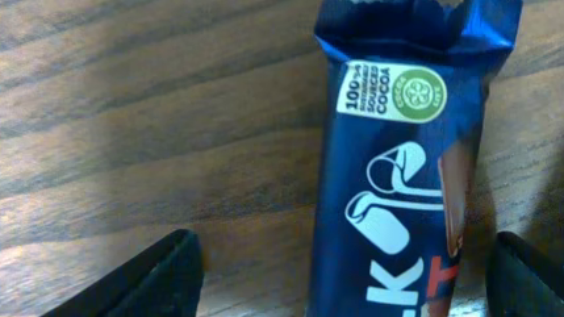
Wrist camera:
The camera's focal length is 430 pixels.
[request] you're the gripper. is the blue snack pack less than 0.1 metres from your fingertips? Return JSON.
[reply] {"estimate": true}
